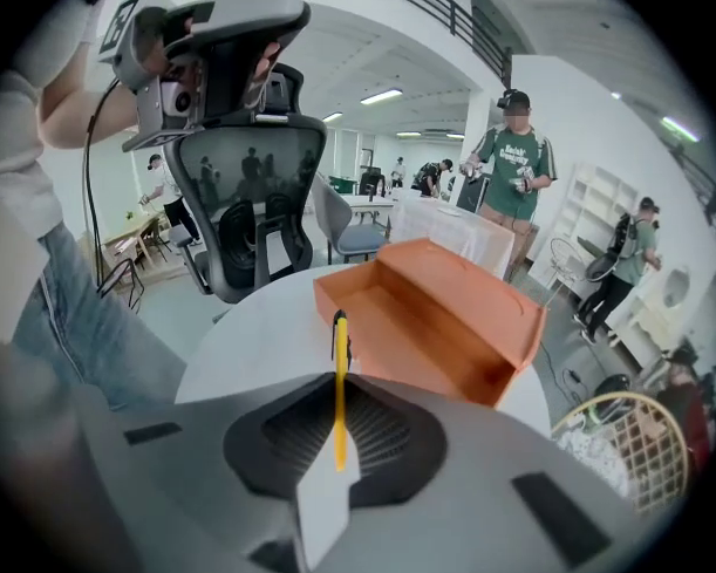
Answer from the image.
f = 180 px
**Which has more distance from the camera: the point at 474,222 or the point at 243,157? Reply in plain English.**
the point at 474,222

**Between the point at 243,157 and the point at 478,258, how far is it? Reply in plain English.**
That's roughly 1.196 meters.

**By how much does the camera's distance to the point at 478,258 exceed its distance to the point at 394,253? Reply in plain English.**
Around 0.655 meters deeper.

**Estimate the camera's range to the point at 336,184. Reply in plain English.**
It's roughly 5.226 meters from the lens.

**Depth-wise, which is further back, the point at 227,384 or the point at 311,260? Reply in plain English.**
Farther: the point at 311,260

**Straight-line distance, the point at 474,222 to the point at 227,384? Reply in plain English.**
roughly 1.317 meters

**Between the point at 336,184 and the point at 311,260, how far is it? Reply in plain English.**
Somewhere around 5.417 meters.

